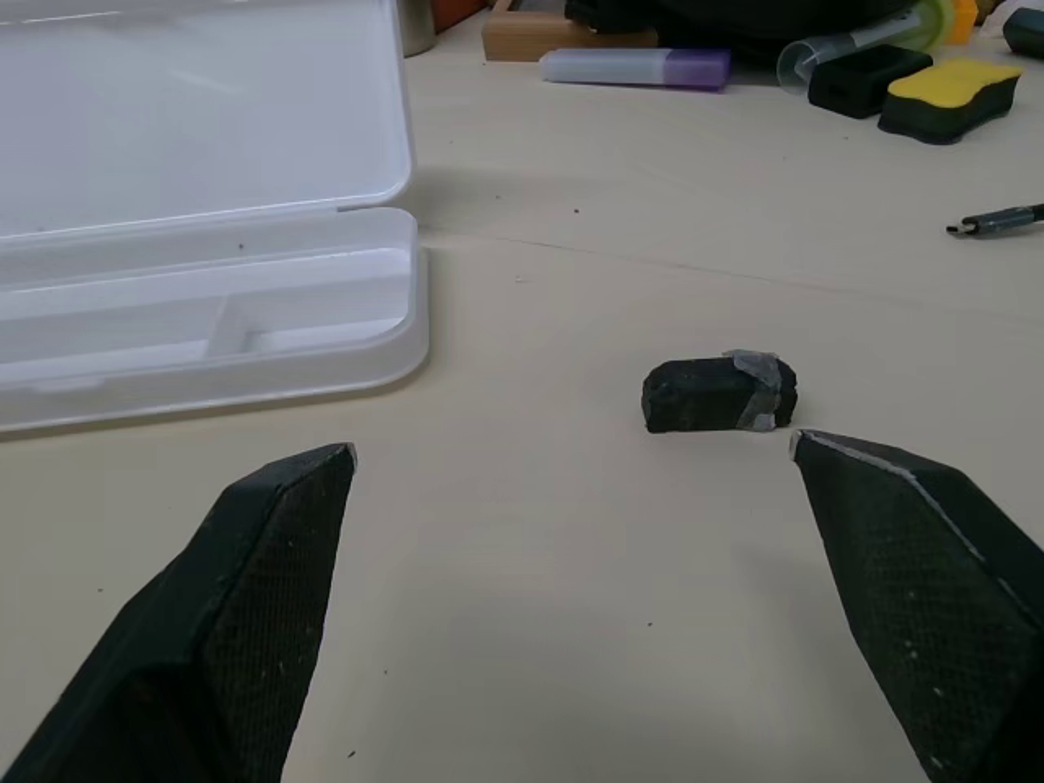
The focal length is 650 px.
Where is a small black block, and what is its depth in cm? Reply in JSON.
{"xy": [721, 395], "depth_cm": 17.2}
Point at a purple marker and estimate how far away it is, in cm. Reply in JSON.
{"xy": [632, 67], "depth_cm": 38.8}
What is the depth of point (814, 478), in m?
0.096
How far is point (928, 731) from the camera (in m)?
0.069
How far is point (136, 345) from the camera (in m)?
0.227
